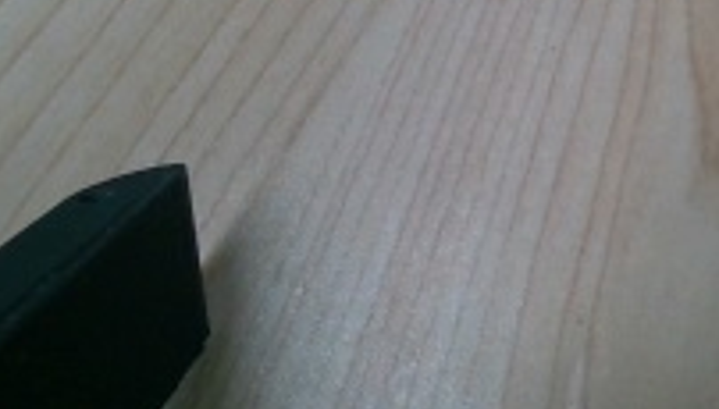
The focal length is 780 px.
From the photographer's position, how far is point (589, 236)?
13.4cm

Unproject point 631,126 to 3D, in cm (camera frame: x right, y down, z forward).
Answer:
(5.2, -1.5, 14.0)

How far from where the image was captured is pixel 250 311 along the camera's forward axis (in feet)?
0.454

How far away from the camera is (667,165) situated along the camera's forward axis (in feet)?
0.448

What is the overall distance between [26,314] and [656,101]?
0.115 metres

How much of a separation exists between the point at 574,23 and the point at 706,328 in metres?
0.066

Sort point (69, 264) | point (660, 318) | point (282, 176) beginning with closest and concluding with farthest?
point (69, 264) → point (660, 318) → point (282, 176)

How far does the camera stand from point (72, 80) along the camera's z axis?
0.162m

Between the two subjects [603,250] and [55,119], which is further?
[55,119]

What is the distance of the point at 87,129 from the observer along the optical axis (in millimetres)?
157

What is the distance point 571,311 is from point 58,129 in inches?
4.03

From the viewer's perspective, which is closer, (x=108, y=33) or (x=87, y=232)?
(x=87, y=232)

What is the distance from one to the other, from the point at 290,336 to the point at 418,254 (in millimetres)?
25

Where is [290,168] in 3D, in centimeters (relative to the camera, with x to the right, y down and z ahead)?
(-1.2, -0.7, 14.8)

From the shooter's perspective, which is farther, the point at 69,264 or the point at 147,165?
the point at 147,165

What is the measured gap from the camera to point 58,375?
0.236ft

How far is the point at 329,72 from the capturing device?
0.155 metres

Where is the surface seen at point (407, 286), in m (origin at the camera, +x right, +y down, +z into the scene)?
(0.009, 0.014, 0.136)

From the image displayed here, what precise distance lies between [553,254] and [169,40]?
8.9 cm

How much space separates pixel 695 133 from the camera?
0.138 meters

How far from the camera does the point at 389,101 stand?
150 millimetres

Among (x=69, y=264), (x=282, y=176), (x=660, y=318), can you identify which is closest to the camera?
(x=69, y=264)
